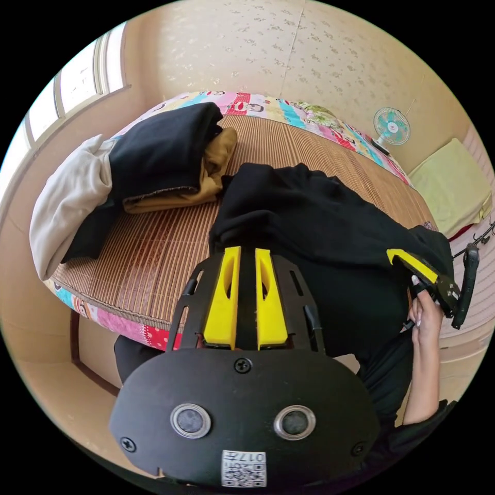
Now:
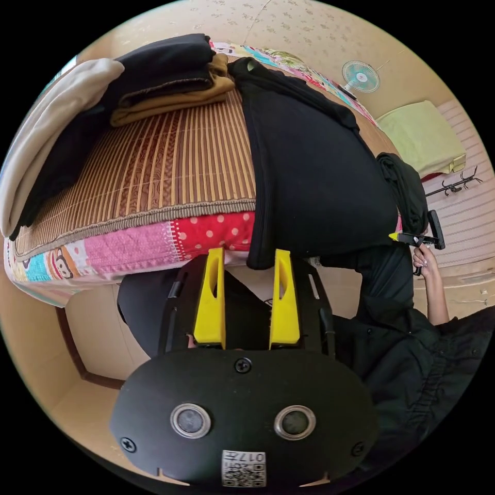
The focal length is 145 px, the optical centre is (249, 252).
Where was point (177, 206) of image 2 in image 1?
[148, 317]
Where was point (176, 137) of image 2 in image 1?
[163, 249]
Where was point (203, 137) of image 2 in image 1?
[181, 254]
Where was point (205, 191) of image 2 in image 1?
[167, 312]
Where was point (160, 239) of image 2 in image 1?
[139, 332]
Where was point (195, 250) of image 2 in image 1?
[158, 345]
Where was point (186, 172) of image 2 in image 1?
[159, 291]
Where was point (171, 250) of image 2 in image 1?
[145, 340]
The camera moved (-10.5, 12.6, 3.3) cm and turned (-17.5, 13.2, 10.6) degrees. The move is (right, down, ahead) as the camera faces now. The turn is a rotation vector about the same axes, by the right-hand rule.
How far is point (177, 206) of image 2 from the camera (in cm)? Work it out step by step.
In image 1: (148, 317)
Lens distortion: too large to triangulate
Depth by eye ≈ 13.6 cm
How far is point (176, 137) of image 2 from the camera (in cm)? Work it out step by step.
In image 1: (163, 249)
Lens distortion: too large to triangulate
Depth by eye ≈ 15.3 cm
